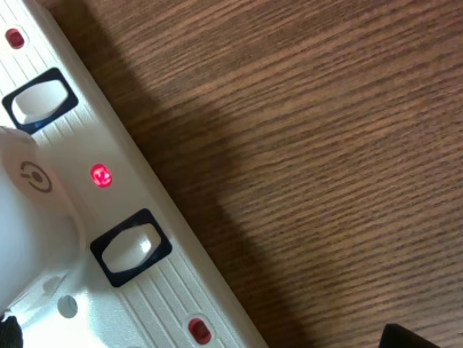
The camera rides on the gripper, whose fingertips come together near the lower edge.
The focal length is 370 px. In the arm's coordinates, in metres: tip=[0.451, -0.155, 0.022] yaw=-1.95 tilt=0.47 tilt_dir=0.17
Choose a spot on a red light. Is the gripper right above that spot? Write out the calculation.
Red light: pixel (101, 173)
Where the gripper would land: (208, 328)
Offset right in the image: about -0.033 m
Offset up in the image: about 0.044 m
Image right, in the arm's axes = (cos(yaw), sin(yaw)) = (cos(-1.95), sin(-1.95)) = (-0.370, -0.929)
Image up, in the arm's axes = (-sin(yaw), cos(yaw)) = (0.929, -0.370)
Move = offset right * image right + offset up * image up = -0.033 * (-0.370, -0.929) + 0.044 * (0.929, -0.370) = (0.053, 0.014) m
Goal = tip + move = (0.451, -0.155) + (0.053, 0.014) = (0.504, -0.141) m
Length of the move = sqrt(0.053^2 + 0.014^2) = 0.055 m
Lined up (within 0.02 m)? 0.055 >= 0.02, so no
